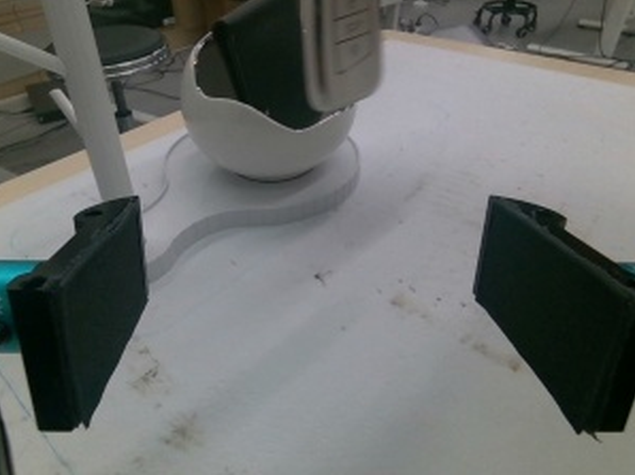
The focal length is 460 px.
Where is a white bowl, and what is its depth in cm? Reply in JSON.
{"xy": [263, 133], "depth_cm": 30.9}
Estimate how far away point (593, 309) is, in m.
0.07
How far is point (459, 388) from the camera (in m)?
0.23
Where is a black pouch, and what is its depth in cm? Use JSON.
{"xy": [263, 54], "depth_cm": 32.7}
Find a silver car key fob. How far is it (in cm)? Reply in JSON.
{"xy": [339, 33], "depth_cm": 22.2}
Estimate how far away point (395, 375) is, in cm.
23.7
